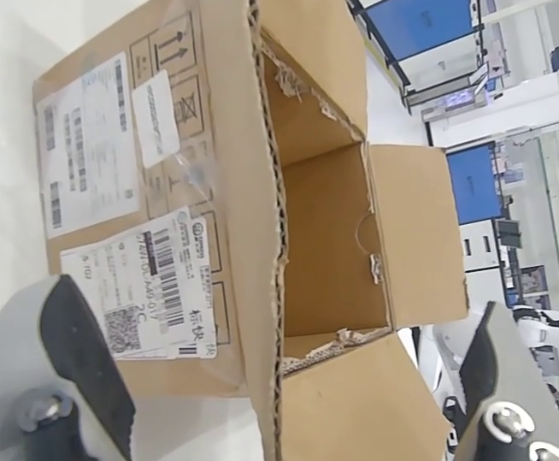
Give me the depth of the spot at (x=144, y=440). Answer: 12.6 inches
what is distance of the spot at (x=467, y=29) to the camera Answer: 186.9 inches
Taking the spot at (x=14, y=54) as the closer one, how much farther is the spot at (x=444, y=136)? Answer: 274.0 inches
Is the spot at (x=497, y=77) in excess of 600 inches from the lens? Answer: no
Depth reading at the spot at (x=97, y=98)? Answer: 10.8 inches
